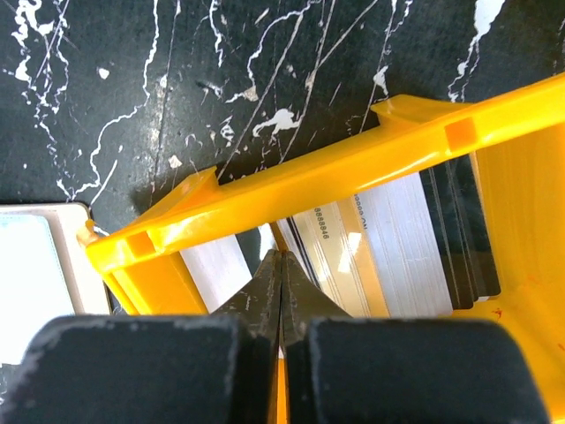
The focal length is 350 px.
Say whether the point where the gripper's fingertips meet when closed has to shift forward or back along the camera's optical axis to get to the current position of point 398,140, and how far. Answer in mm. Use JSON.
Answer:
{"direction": "back", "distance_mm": 66}

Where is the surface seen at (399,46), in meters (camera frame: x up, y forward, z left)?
(0.072, 0.147, -0.049)

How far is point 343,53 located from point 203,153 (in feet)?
0.26

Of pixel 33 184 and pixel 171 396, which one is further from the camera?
pixel 33 184

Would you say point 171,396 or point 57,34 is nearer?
point 171,396

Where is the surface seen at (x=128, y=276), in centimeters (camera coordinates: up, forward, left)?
(-2.4, 13.5, 6.2)

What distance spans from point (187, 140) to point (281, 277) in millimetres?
88

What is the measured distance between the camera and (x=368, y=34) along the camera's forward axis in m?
0.15

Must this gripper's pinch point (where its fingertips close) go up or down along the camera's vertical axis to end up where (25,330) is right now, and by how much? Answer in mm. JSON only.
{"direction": "down", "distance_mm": 49}

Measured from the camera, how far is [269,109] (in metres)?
0.16

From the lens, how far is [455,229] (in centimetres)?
15.4

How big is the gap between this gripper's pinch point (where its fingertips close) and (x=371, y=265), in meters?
0.04

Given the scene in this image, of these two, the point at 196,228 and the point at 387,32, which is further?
the point at 387,32

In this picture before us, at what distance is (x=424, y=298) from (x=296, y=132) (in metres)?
0.10

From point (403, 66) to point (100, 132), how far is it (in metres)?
0.14

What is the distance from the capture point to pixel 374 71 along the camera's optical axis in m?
0.15

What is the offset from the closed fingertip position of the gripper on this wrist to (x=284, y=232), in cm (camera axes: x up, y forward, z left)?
(1.1, 1.7, -0.1)

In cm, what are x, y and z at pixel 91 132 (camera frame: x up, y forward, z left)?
(3.9, 16.3, 9.2)

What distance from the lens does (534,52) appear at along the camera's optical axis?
0.15 metres

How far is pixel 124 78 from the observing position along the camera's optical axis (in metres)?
0.15

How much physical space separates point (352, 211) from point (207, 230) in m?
0.08

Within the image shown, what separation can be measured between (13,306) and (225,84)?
178mm

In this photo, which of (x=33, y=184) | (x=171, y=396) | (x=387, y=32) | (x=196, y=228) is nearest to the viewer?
(x=171, y=396)

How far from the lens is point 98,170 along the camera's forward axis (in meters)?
0.17

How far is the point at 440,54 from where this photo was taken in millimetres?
148

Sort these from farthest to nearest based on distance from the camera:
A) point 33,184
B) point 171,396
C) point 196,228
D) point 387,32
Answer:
1. point 33,184
2. point 387,32
3. point 196,228
4. point 171,396

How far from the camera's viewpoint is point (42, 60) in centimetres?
15.2
